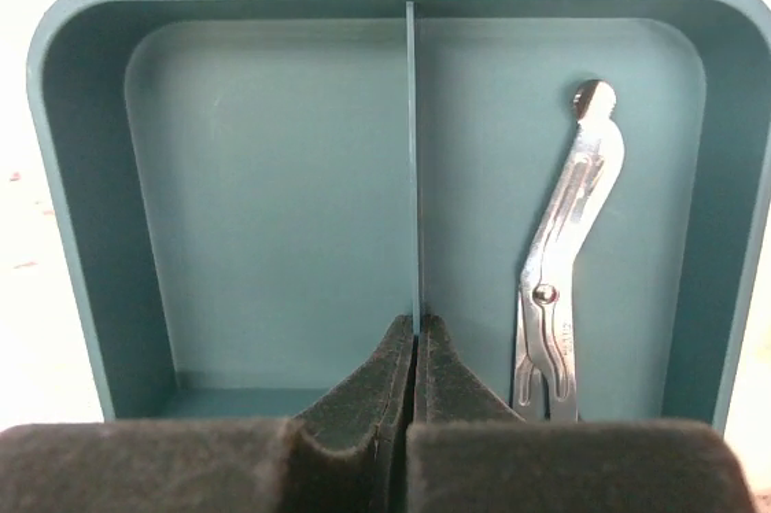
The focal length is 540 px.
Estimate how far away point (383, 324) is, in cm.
15.8
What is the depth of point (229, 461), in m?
0.032
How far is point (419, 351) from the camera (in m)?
0.114
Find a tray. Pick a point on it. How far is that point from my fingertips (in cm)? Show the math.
Where the fingertips would meet: pixel (420, 328), depth ~ 14.9 cm
Tray: pixel (294, 161), depth ~ 14.2 cm
Forward = object depth - fingertip depth = 14.2 - 14.9 = -0.7 cm
Right of the fingertips ~ -3.3 cm
Down from the fingertips ~ -4.5 cm
Total distance = sqrt(forward**2 + right**2 + down**2) = sqrt((-0.7)**2 + (-3.3)**2 + (-4.5)**2) = 5.6 cm
